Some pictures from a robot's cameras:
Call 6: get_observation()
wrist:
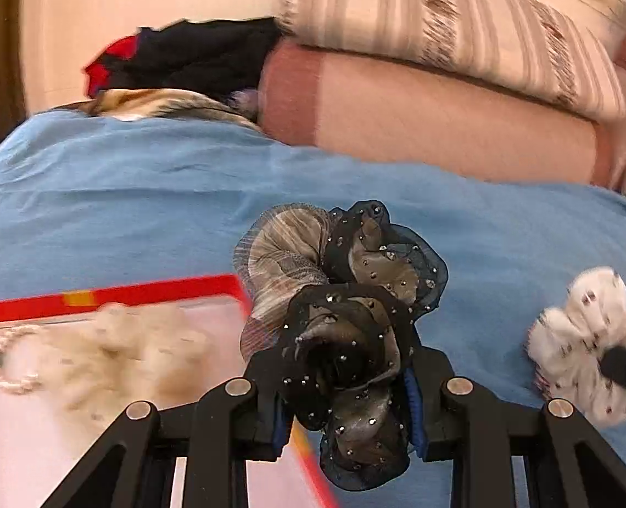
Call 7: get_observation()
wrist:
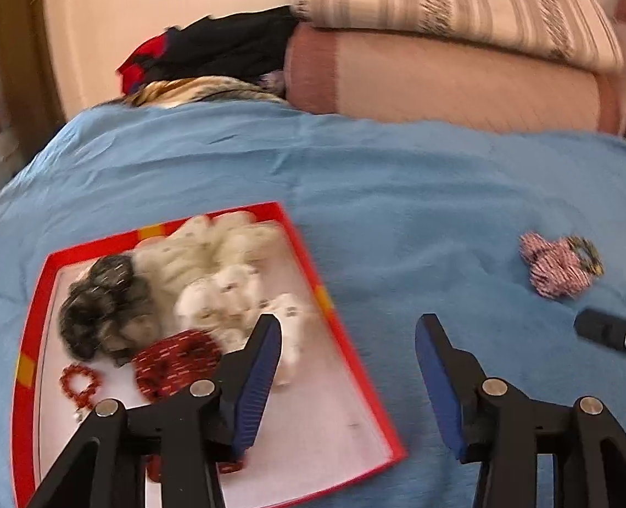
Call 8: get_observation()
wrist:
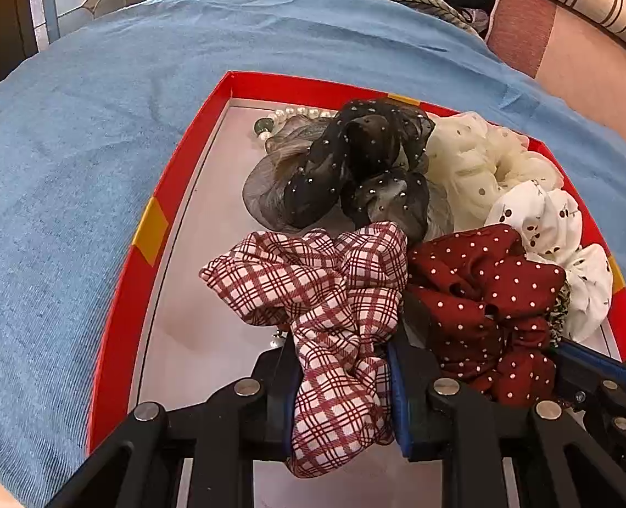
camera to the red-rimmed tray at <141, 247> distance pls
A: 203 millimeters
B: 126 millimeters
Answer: B: 126 millimeters
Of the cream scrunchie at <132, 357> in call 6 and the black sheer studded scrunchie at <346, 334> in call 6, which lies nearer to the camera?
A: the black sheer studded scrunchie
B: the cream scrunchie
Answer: A: the black sheer studded scrunchie
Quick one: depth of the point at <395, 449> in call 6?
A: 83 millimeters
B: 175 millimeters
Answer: A: 83 millimeters
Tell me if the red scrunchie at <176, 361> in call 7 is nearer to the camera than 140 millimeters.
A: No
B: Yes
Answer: A: No
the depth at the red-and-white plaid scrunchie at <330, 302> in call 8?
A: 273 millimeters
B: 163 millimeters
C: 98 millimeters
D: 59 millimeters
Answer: C: 98 millimeters
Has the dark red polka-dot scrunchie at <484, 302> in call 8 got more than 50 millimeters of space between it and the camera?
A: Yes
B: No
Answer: A: Yes
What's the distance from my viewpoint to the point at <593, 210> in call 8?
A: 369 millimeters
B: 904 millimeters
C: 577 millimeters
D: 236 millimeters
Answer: D: 236 millimeters
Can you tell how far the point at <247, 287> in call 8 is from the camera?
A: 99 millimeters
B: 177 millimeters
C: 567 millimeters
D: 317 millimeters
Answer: A: 99 millimeters
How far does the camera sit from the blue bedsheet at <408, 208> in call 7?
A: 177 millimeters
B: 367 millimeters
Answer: B: 367 millimeters
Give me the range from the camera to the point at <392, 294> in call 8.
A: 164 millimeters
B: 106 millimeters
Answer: B: 106 millimeters
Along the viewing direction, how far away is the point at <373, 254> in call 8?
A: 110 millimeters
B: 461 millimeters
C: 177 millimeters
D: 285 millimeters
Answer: A: 110 millimeters
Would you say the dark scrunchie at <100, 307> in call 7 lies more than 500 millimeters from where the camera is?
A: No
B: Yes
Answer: A: No
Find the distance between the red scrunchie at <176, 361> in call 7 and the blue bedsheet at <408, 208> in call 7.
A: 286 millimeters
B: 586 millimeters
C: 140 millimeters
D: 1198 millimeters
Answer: A: 286 millimeters
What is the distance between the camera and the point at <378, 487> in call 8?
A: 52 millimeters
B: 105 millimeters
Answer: B: 105 millimeters
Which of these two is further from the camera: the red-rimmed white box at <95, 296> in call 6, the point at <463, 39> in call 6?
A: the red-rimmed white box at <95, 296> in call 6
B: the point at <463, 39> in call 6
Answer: B: the point at <463, 39> in call 6
